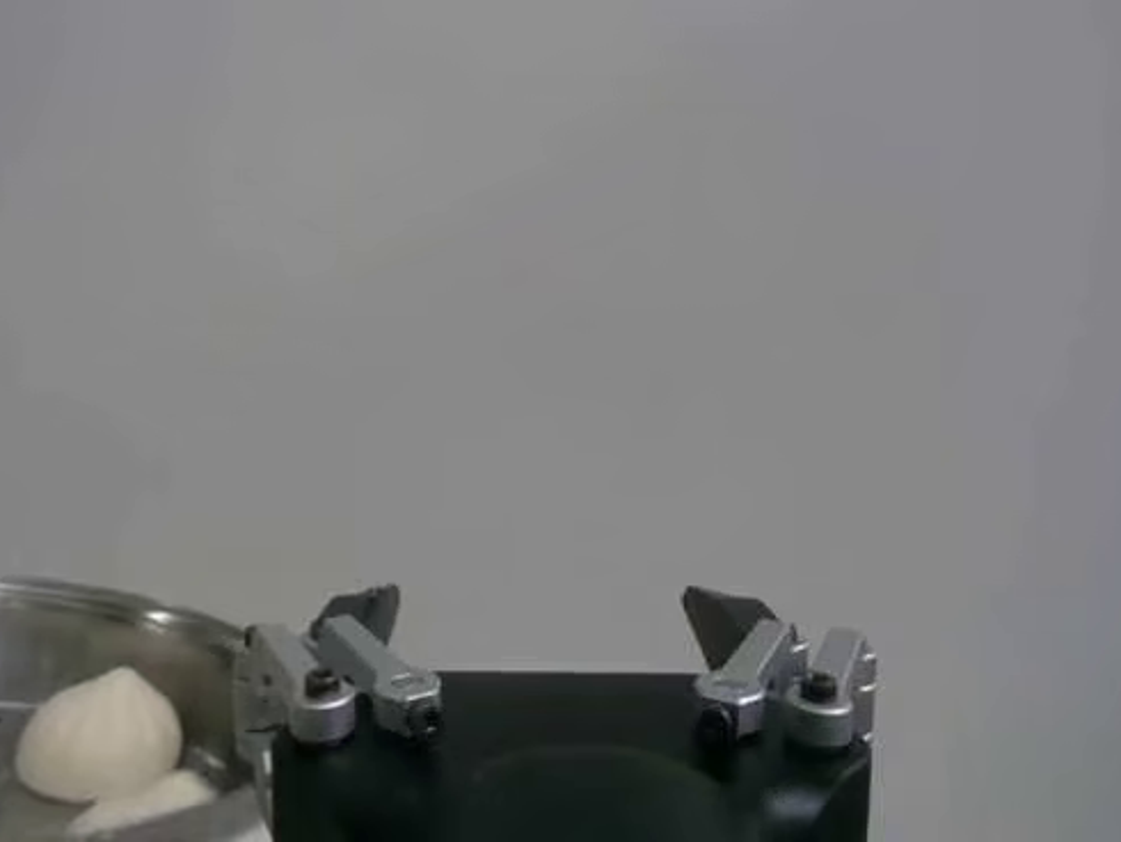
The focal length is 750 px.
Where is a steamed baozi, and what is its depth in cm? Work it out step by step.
Position in the image: (101, 735)
Edge pixels: (75, 687), (116, 794)
Size in pixels = √((116 - 75)² + (794 - 687)²) = 115 px
Physical size ≈ 6.0 cm
Depth = focal length · physical size / size in pixels = 750 · 6.0 / 115 = 39.1 cm
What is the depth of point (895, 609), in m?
0.489
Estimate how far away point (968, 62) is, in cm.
53.0
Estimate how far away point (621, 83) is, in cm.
61.0
